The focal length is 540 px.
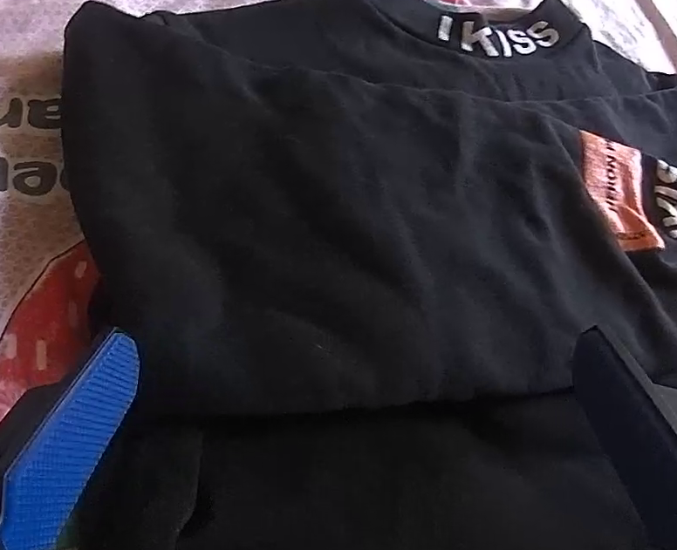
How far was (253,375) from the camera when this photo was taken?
0.470ft

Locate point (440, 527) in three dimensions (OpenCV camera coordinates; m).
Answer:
(0.030, 0.079, 0.151)

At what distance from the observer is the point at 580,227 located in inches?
8.19

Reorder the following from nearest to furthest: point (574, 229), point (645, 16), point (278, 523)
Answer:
point (278, 523)
point (574, 229)
point (645, 16)

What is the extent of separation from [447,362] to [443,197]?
0.211ft

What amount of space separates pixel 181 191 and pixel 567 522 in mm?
167

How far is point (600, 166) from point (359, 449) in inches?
6.97

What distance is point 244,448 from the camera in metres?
0.150

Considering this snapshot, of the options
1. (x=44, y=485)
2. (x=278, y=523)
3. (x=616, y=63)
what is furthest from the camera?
(x=616, y=63)

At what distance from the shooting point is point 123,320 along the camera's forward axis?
0.466ft

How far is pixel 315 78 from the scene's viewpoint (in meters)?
0.206

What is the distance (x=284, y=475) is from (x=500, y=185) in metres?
0.135

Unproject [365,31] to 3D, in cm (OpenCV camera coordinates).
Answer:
(1.3, -11.6, 23.8)

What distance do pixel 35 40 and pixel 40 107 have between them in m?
0.040

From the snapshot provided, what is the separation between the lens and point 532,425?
17.6cm

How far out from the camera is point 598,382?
0.099m

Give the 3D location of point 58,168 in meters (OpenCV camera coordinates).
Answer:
(-0.105, -0.036, 0.179)

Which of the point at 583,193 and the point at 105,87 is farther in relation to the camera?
the point at 583,193

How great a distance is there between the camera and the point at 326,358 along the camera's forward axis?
0.150 meters

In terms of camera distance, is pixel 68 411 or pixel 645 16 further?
pixel 645 16

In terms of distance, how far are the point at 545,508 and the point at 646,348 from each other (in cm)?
8.2

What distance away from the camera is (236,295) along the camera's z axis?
15.3 centimetres

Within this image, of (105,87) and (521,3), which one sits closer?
(105,87)
